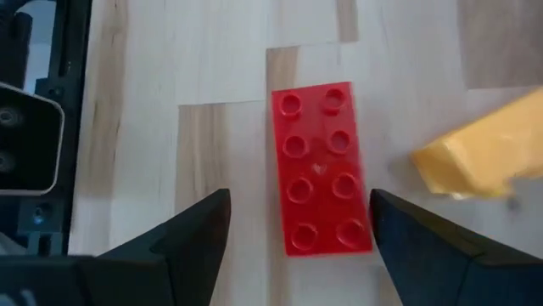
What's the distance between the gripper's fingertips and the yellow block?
~0.065 metres
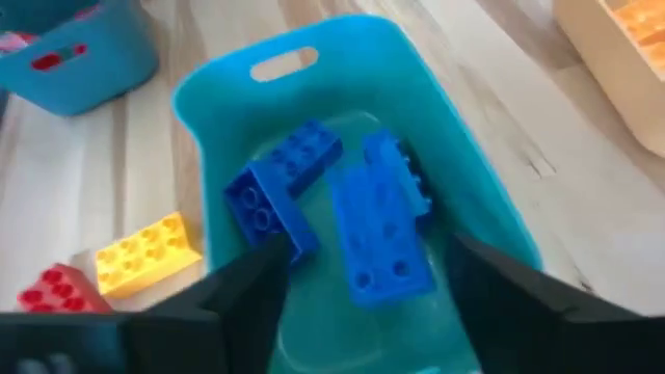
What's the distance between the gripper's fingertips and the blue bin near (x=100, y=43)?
~0.318 metres
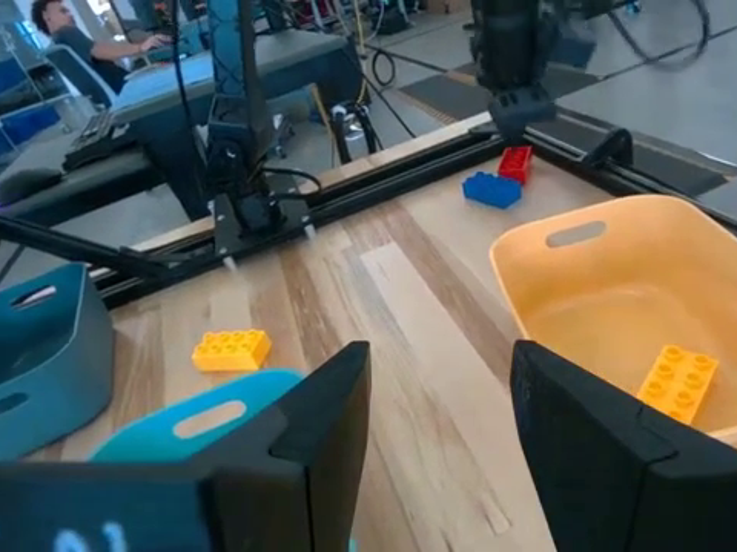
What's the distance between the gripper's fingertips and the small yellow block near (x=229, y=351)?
~0.373 metres
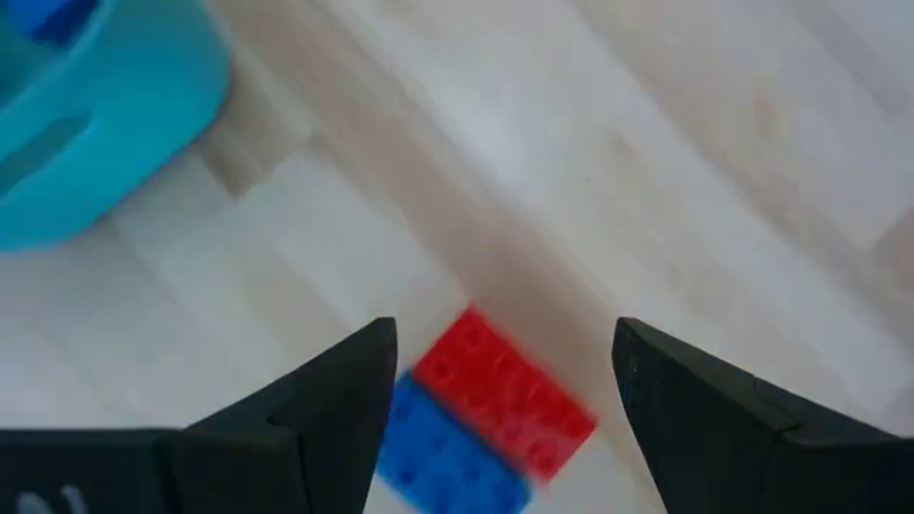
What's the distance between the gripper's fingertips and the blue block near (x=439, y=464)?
~0.075 metres
